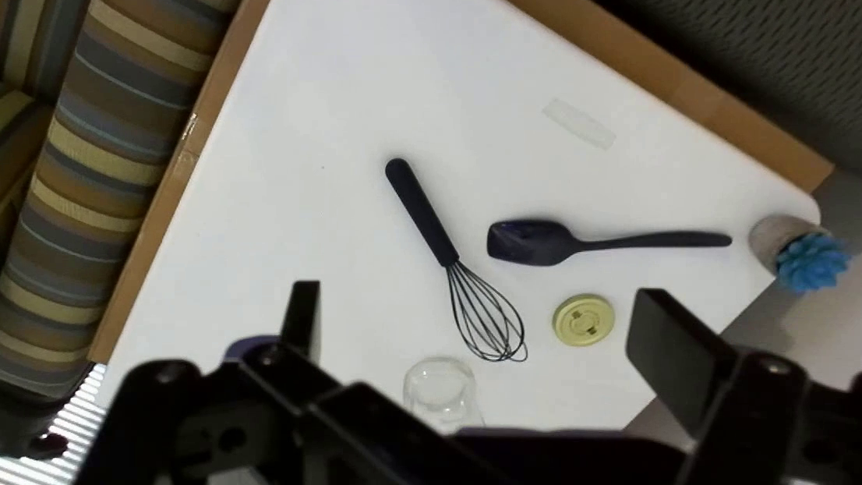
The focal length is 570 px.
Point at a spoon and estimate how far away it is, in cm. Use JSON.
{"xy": [531, 242], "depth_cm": 57.6}
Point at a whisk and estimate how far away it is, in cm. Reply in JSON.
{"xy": [486, 316], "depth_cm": 63.7}
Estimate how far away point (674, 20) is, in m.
0.56
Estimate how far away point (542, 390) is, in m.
0.69
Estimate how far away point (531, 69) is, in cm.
51.3
